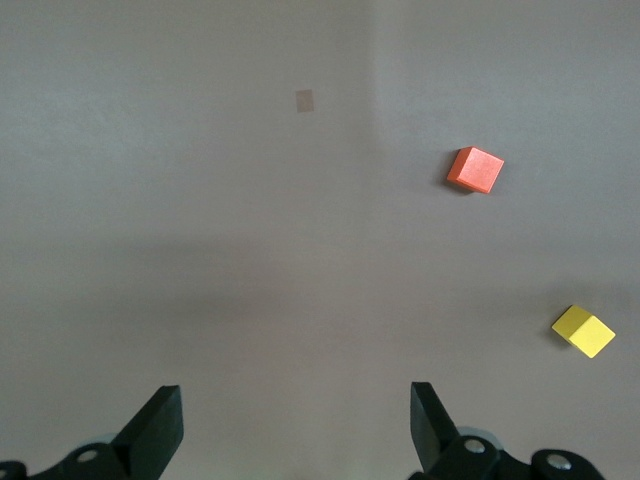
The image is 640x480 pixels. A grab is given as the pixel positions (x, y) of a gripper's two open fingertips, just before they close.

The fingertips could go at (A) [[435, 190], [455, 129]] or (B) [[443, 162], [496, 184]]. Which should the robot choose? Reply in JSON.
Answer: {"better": "B", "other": "slips"}

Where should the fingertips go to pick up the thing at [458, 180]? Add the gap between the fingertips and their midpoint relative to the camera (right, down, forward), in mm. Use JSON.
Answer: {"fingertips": [[444, 162], [497, 181]], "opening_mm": 82, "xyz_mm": [210, -103, 549]}

